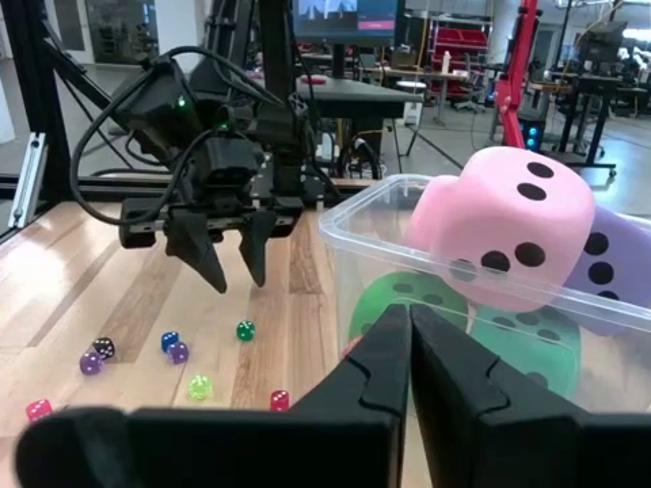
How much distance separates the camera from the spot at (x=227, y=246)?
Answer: Maybe 61.8 centimetres.
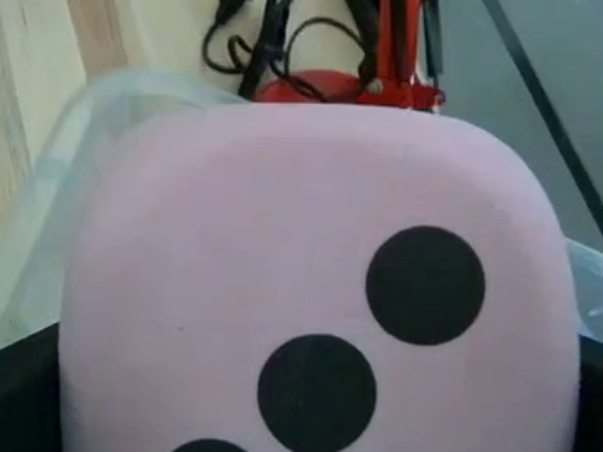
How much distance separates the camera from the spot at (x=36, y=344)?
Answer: Maybe 8.2 centimetres.
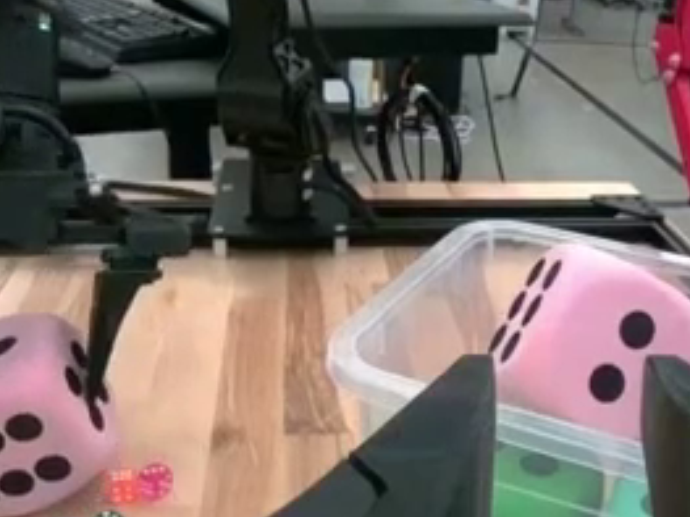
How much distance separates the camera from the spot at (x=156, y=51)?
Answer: Maybe 115.9 centimetres.
